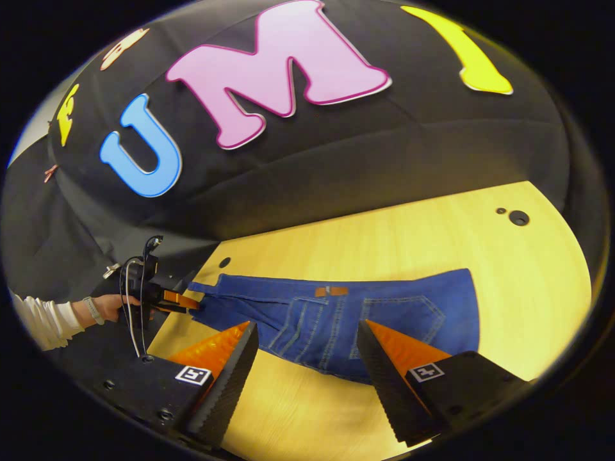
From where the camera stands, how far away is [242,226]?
0.626m

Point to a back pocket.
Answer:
(398, 320)

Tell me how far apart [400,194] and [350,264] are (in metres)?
0.227

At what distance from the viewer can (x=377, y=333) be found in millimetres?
119

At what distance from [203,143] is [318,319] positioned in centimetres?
50.4

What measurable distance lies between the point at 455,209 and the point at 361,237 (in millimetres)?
250

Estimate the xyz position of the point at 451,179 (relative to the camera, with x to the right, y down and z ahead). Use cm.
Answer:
(34.1, -13.8, 38.5)

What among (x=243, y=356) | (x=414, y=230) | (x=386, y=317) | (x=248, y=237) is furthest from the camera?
(x=248, y=237)

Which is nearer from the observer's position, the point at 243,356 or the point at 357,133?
the point at 243,356

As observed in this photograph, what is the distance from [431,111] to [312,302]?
49.1 centimetres

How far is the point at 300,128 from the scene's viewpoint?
36.1 centimetres

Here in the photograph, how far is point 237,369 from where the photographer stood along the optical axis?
0.272ft

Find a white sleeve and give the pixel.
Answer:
(41, 323)

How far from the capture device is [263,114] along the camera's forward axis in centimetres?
34.2

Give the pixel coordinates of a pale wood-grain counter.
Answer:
(529, 287)

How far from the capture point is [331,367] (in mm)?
251

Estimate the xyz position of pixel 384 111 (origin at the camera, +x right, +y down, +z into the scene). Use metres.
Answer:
(0.145, -0.252, 0.303)

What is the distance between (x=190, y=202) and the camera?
55.6cm

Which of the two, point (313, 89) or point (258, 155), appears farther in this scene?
point (258, 155)

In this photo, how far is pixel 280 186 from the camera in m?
0.491
